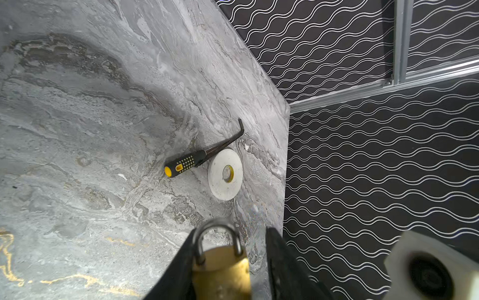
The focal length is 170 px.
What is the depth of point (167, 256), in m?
0.297
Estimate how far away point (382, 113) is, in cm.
61.5
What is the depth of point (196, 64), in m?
0.391
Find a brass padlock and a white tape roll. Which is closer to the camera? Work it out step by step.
Brass padlock: pixel (220, 277), depth ≈ 7.2 cm
White tape roll: pixel (225, 183), depth ≈ 41.4 cm
Depths: 7.2 < 41.4
Answer: brass padlock
